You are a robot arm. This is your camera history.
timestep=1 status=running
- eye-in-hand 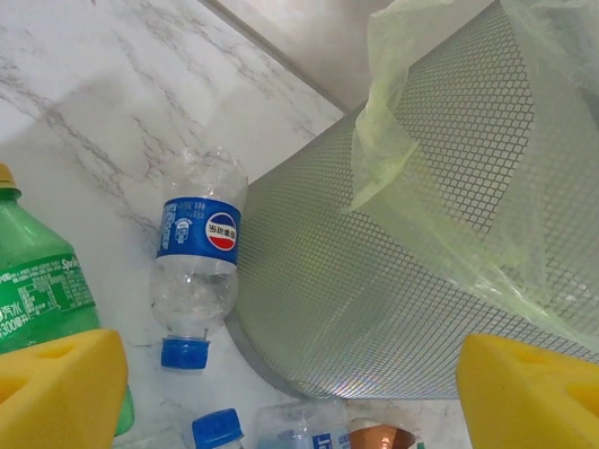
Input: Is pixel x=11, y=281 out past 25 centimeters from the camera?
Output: no
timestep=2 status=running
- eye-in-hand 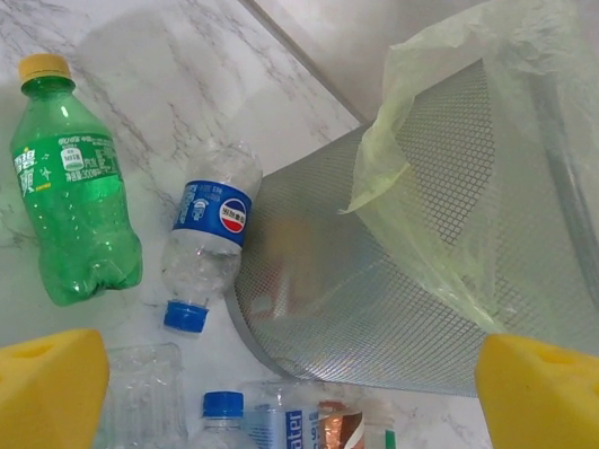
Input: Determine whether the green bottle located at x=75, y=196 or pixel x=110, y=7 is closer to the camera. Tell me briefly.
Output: Going with the green bottle located at x=75, y=196.
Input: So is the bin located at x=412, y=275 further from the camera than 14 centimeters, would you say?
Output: yes
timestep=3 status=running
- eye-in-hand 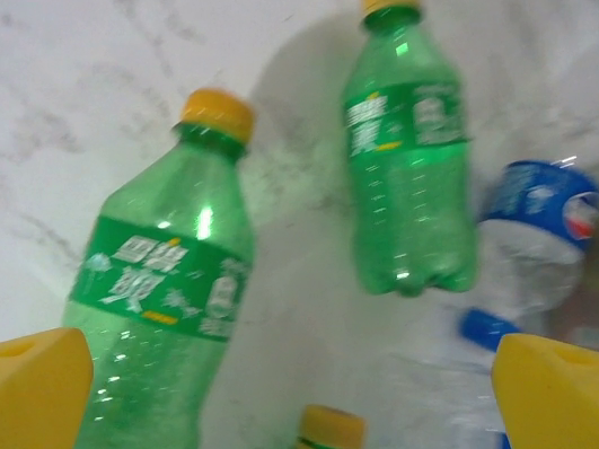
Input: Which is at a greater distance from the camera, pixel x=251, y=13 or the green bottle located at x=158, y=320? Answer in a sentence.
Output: I'd go with pixel x=251, y=13.
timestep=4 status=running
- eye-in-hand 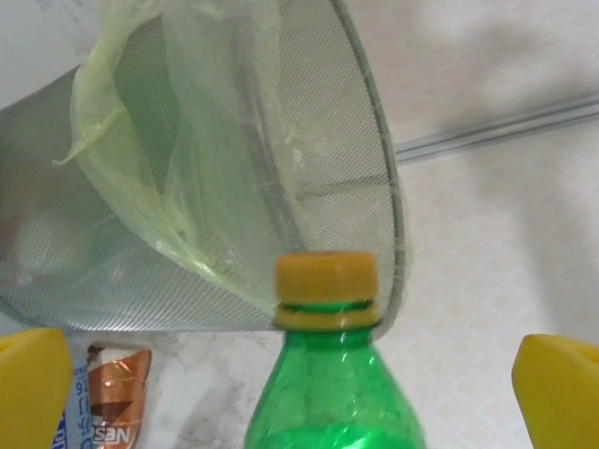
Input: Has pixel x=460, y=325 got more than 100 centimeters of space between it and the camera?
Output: no
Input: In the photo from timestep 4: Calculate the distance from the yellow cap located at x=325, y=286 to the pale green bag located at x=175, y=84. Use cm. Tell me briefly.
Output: 10 centimeters or so.
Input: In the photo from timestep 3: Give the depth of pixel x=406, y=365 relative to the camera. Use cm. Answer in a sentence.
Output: Pixel x=406, y=365 sits about 26 centimeters away.
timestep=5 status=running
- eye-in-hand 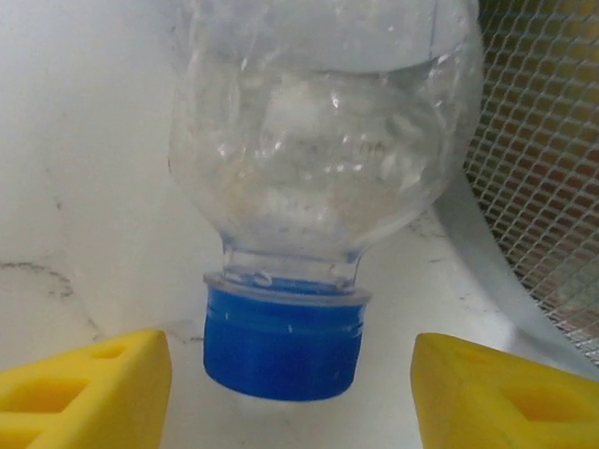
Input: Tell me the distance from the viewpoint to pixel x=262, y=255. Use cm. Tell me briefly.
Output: Looks like 8 centimeters.
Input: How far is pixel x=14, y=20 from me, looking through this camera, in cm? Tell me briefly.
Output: About 10 centimeters from the camera.
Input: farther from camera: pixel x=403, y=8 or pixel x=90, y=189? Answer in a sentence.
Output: My answer is pixel x=90, y=189.
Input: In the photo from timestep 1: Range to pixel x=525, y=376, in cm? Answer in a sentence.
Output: The camera is 7 centimeters from pixel x=525, y=376.
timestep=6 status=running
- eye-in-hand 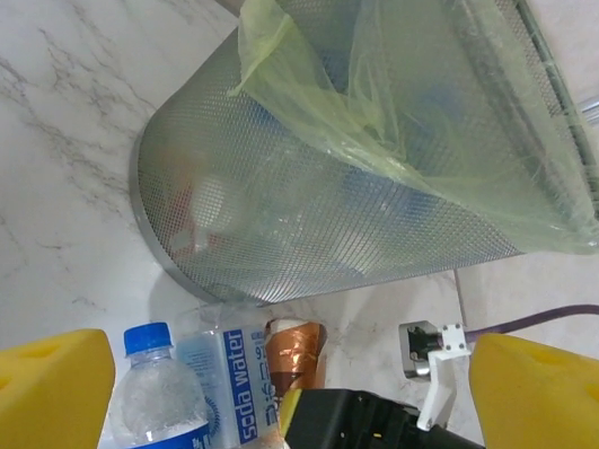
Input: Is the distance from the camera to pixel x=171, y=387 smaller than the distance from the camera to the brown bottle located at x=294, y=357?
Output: yes
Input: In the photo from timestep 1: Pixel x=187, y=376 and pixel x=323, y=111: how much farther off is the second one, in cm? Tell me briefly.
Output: About 25 centimeters.
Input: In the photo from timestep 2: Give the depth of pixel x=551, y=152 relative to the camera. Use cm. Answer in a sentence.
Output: The depth is 19 centimeters.
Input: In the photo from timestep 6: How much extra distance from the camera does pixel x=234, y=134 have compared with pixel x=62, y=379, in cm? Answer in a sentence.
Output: Pixel x=234, y=134 is farther by 19 centimeters.
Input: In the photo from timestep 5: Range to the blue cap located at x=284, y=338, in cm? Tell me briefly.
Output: About 8 centimeters.
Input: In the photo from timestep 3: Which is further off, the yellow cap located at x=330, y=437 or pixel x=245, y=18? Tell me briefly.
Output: Pixel x=245, y=18, I'd say.
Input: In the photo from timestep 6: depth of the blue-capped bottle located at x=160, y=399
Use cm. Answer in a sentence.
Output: That's 28 centimeters.
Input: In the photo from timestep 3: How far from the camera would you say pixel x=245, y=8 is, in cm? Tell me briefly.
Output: Estimated at 23 centimeters.
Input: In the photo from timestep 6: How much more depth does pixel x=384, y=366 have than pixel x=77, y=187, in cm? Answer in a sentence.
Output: Pixel x=384, y=366 is farther by 22 centimeters.
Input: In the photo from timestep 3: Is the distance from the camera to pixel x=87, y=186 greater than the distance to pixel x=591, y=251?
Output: no
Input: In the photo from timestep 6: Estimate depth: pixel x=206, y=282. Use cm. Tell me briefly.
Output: 35 centimeters or so.
